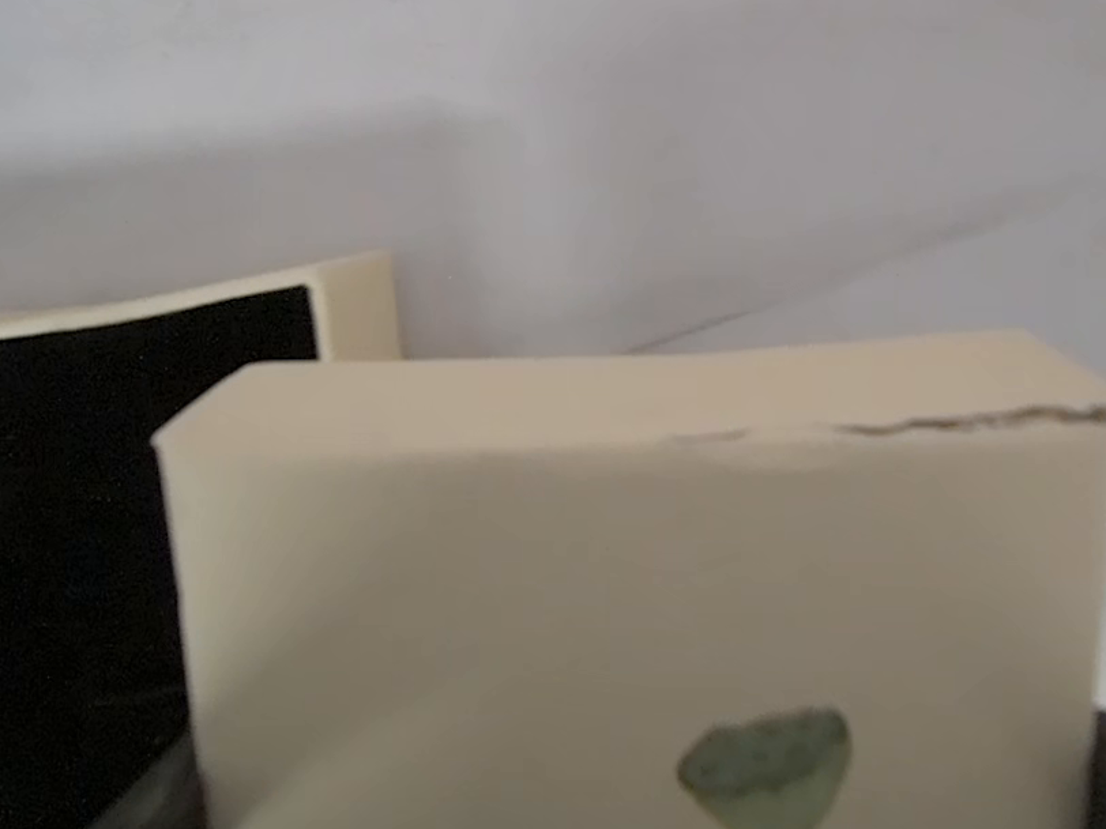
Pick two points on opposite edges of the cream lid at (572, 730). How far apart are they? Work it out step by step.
True span ≈ 8.0 cm
Opposite edges: (194, 730), (1094, 730)
Span in pixels = 1094 - 194 = 900 px
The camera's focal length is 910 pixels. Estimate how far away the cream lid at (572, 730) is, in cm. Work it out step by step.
Distance = focal length * true span / span in pixels = 910 * 8.0 / 900 = 8.1 cm
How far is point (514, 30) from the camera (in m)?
0.15
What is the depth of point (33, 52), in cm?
16.0
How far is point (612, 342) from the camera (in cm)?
15.8
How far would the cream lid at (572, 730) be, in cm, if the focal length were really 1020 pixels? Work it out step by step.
Distance = focal length * true span / span in pixels = 1020 * 8.0 / 900 = 9.1 cm
